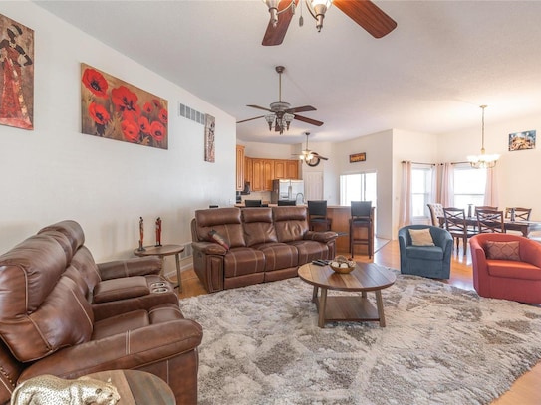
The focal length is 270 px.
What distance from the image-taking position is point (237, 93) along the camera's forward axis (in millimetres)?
4441

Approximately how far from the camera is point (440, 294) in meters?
3.16

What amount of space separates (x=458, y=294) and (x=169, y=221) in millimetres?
4003

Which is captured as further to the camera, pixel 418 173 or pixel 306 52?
pixel 418 173

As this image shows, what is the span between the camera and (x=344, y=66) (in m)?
3.37

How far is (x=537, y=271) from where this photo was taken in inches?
108

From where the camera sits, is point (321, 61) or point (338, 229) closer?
point (321, 61)

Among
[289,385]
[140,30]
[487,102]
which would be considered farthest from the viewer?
[487,102]

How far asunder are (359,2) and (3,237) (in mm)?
3123

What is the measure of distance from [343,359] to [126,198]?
2.95 meters

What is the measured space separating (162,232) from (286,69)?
2849mm

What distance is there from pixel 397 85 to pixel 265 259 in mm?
3183

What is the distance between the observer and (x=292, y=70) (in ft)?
11.6

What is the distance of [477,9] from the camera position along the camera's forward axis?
7.38 feet

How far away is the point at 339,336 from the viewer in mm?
2308

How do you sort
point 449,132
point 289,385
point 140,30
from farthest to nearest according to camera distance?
1. point 449,132
2. point 140,30
3. point 289,385

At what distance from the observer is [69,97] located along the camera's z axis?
109 inches

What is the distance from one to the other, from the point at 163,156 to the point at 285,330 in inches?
114

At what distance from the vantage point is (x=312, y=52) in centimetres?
306

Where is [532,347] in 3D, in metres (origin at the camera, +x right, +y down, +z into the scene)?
(2.11, 1.17, 2.05)

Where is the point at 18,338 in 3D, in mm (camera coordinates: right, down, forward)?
(-939, 511, 1074)

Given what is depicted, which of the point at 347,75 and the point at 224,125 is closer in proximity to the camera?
the point at 347,75

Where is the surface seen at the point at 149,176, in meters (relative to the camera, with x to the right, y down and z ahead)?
(-1.61, -0.35, 3.75)
